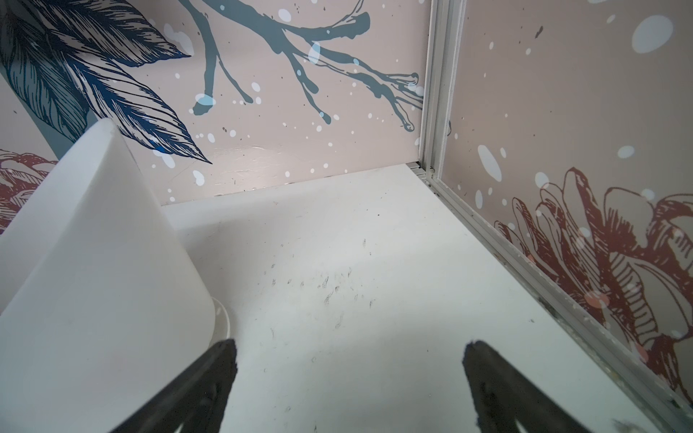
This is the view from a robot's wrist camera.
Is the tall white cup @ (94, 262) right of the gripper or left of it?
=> Left
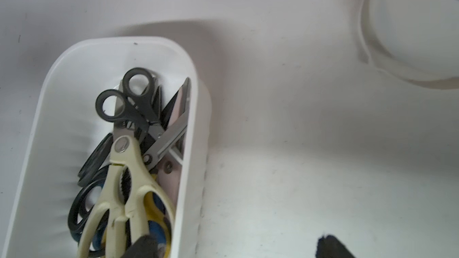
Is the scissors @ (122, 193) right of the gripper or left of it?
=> Left
